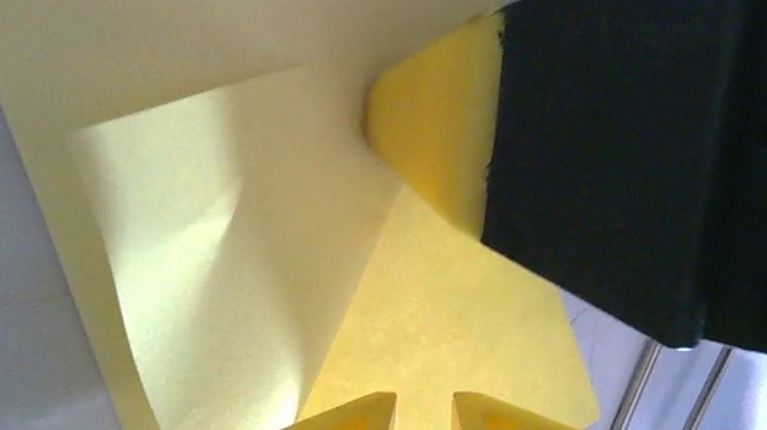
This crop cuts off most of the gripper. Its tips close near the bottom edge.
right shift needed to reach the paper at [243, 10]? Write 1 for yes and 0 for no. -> 0
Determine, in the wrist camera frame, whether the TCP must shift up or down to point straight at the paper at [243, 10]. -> up
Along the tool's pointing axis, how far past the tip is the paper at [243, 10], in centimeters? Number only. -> 3.3
